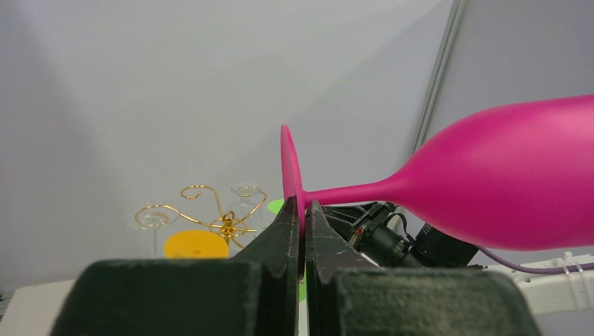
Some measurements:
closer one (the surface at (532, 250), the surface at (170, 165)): The surface at (532, 250).
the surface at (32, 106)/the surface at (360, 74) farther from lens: The surface at (360, 74).
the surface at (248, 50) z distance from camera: 73.2cm.
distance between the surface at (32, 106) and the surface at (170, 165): 28.3cm.
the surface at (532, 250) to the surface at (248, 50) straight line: 71.4cm.
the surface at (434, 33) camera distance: 97.6cm.
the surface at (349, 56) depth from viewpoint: 86.6cm.
